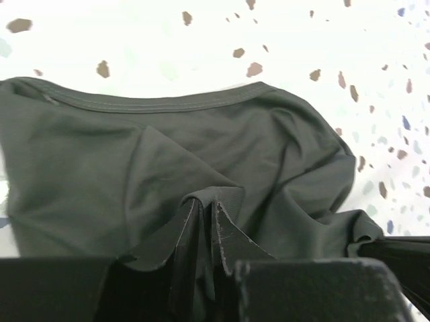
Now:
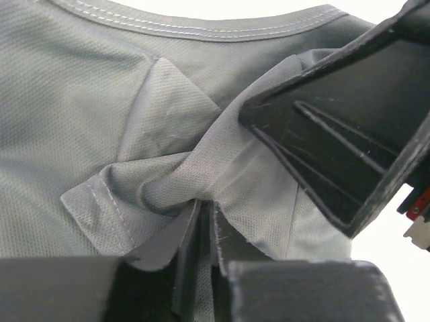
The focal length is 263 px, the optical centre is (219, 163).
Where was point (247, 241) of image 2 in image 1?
on the gripper
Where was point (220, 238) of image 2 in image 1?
on the gripper
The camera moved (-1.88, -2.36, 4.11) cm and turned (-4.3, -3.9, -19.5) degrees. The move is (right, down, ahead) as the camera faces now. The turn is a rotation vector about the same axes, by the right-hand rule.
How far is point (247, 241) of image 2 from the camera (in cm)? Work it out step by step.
In image 1: it moves with the camera, so can't triangulate
Estimated depth: about 8.9 cm
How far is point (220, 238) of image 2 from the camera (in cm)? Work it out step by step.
In image 1: it moves with the camera, so can't triangulate
Estimated depth: about 9.3 cm
